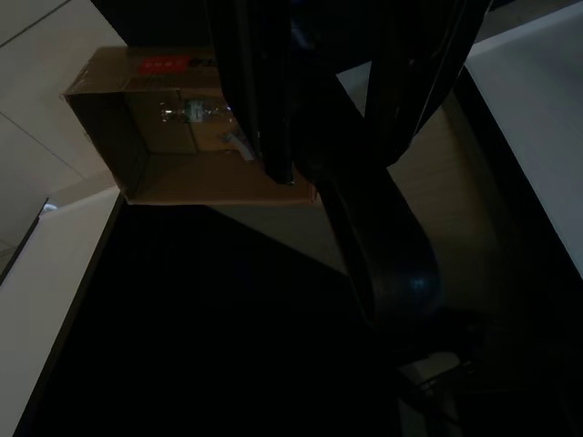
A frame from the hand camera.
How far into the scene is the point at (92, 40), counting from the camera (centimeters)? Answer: ~66.0 centimeters
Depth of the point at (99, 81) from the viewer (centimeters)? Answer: ~62.0 centimeters
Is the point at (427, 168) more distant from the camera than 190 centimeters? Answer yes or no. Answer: No
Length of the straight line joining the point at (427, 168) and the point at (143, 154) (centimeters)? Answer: ~66.0 centimeters
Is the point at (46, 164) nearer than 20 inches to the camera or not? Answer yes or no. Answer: No
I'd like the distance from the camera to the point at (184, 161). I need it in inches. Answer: ~33.4 inches
